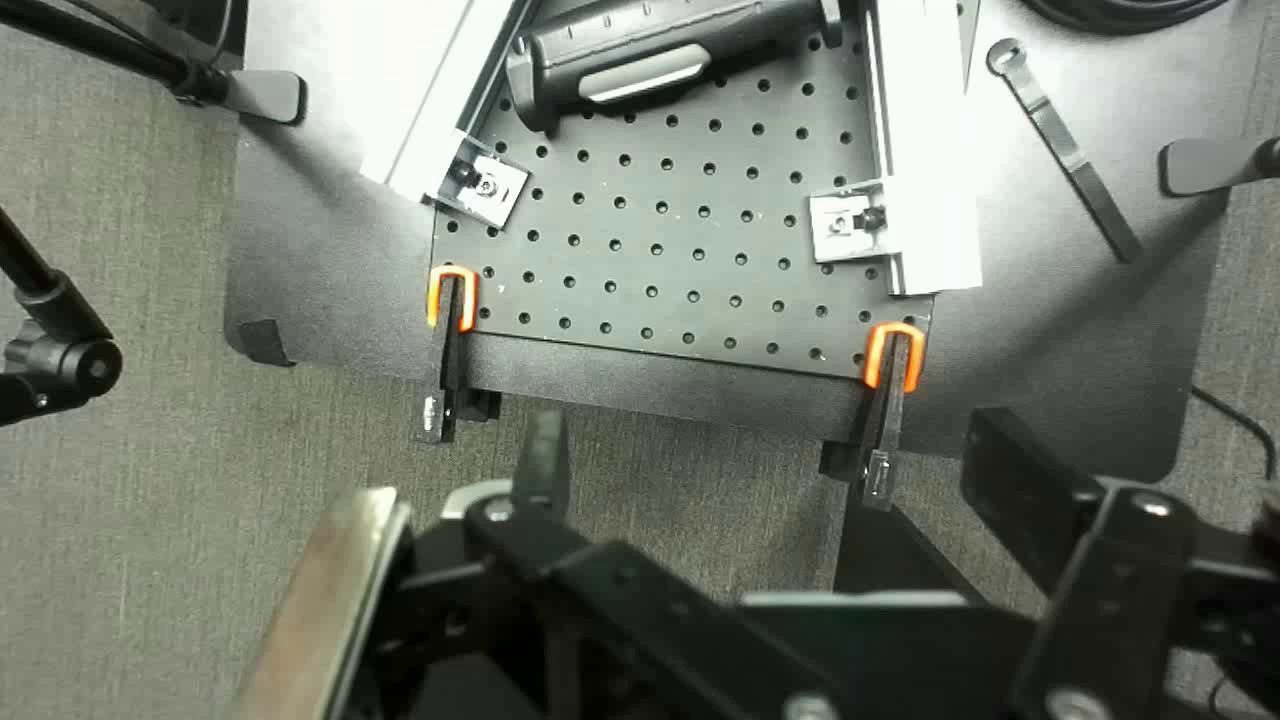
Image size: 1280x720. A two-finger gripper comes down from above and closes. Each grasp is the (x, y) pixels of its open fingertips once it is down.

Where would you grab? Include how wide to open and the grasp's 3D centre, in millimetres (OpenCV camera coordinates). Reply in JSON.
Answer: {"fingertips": [[847, 407], [917, 419]], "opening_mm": 41, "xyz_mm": [145, 31, 435]}

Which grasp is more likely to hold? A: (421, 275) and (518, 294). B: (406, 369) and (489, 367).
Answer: B

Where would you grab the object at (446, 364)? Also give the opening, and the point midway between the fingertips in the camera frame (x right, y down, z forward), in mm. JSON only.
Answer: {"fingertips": [[422, 346], [481, 357]], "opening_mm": 39, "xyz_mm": [-117, -5, 460]}

